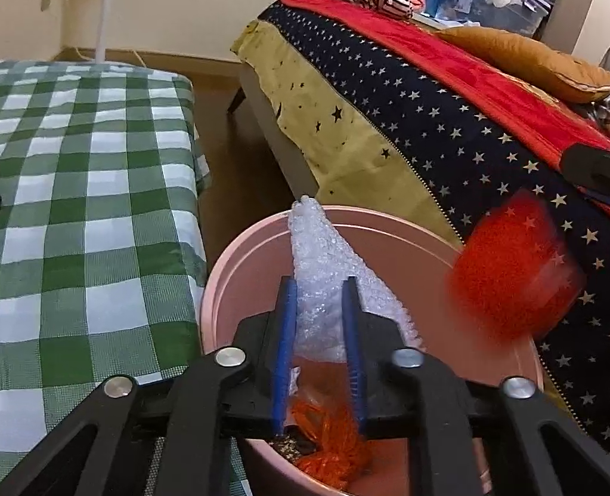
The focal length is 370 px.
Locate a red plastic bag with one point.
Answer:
[517,278]

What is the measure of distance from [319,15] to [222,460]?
28.87 inches

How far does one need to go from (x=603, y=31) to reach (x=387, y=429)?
3047 mm

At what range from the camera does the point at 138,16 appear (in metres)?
1.112

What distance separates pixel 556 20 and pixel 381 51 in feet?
7.542

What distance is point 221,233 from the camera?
0.792m

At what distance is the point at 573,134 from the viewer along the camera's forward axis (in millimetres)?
286

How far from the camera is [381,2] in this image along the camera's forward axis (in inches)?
29.09

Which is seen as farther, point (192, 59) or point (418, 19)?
point (418, 19)

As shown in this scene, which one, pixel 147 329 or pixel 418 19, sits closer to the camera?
pixel 147 329

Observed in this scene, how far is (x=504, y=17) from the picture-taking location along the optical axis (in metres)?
1.623

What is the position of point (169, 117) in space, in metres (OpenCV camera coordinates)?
(-0.138, -0.127, 0.335)

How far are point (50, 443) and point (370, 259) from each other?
0.312 metres

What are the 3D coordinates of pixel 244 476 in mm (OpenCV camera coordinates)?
(-28, 104, 142)

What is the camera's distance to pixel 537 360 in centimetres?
23.6

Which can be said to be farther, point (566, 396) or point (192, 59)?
point (192, 59)

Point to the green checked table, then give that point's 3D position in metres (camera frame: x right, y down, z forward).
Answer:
[93, 176], at (-0.162, -0.049, 0.244)

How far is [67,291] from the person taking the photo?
6.75 inches

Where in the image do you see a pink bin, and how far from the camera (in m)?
(225,278), 0.237 m

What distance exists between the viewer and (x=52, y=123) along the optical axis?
28.1 centimetres
